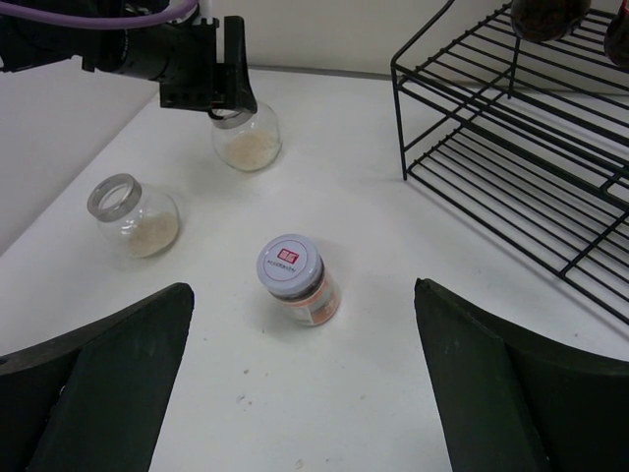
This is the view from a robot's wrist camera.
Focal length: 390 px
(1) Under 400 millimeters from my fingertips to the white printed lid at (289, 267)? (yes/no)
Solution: yes
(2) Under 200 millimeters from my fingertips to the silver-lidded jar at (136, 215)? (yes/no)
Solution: no
